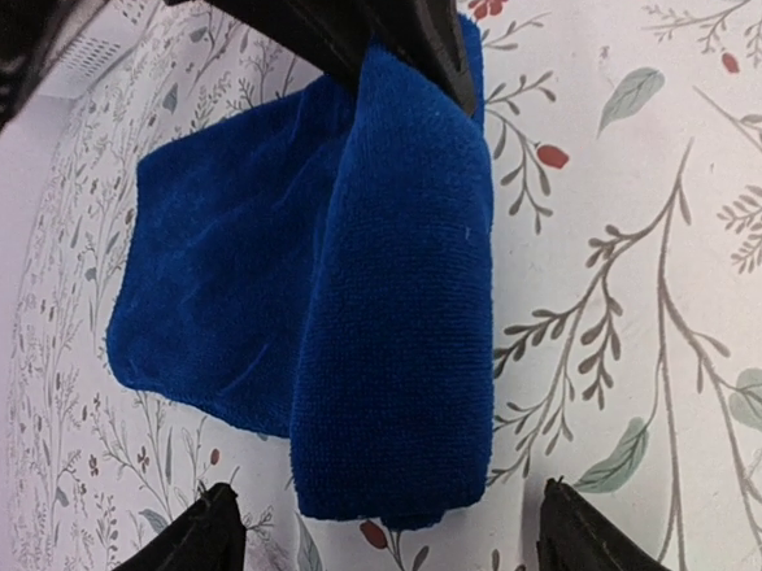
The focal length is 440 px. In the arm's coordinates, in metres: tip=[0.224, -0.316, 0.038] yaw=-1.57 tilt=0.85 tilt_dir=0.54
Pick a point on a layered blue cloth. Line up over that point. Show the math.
Layered blue cloth: pixel (244, 286)
Going straight down, the gripper lands at: (391, 509)
Offset right in the picture ≈ -0.080 m
Offset up in the picture ≈ 0.069 m
Picture right, in the arm's axes = (cos(yaw), sin(yaw)) = (cos(-1.57), sin(-1.57)) = (0.001, -1.000)
Picture up, in the arm's axes = (-sin(yaw), cos(yaw)) = (1.000, 0.001)
Move = offset right × picture right + offset up × picture up = -0.080 × (0.001, -1.000) + 0.069 × (1.000, 0.001) = (0.069, 0.080) m
Target = tip + move = (0.224, -0.316) + (0.069, 0.080) = (0.293, -0.236) m
Length of the move = √(0.069² + 0.080²) = 0.106 m
Lined up before the move (within 0.02 m)? 0.106 ≥ 0.02, so no
